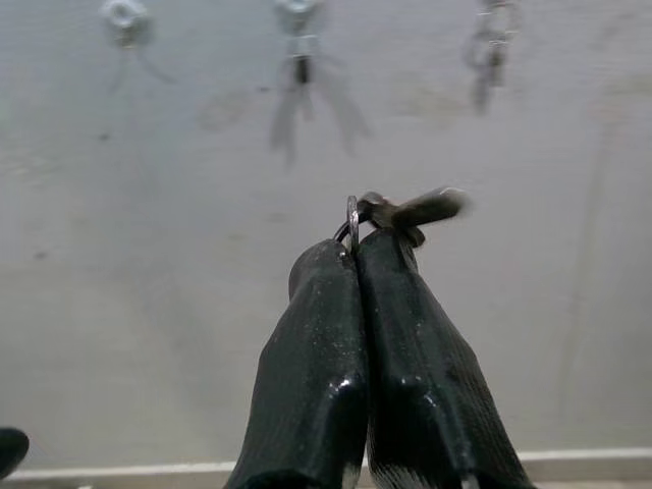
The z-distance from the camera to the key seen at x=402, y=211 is 4 inches.
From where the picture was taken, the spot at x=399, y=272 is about 3 inches away.
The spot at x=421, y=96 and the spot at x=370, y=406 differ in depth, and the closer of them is the spot at x=370, y=406.
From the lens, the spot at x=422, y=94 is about 21 inches away.
